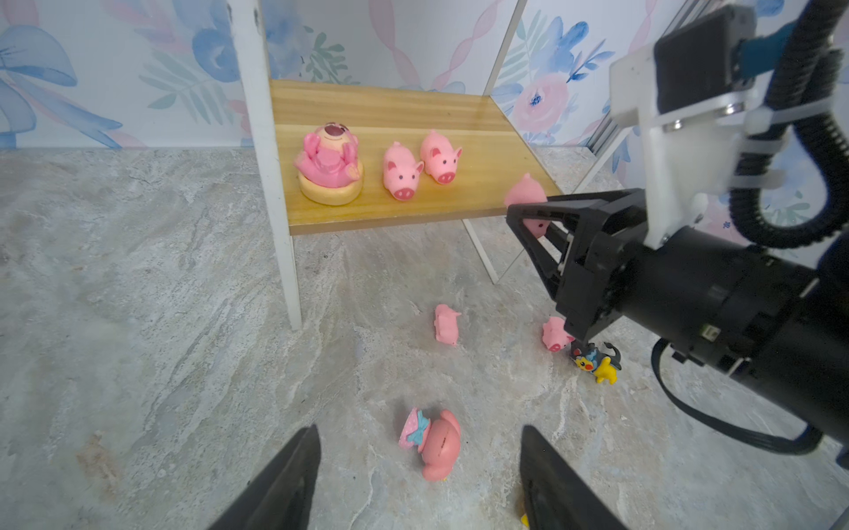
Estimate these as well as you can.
you're the gripper. is the toy near (434, 435) less than 0.5 metres from your fingertips? True or false?

True.

In gripper-forward terms, how far away is the pig near (402, 172) from the tips? Round it. Answer in a sentence.

In the pointing direction, the distance still to close between the jaws and the pig near (402, 172) is 0.19 metres.

So is the pig near (402, 172) left of the fingers, or right of them? Answer in a sentence.

To center on the pig near (402, 172), the arm must translate left.

